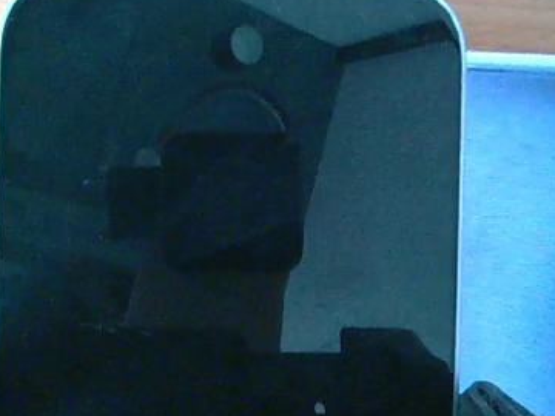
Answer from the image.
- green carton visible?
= No
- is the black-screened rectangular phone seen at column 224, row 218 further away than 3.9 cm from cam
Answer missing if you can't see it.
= Yes
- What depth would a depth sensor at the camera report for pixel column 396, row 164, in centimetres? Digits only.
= 8.9
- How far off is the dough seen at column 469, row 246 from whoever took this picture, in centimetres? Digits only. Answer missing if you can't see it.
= missing
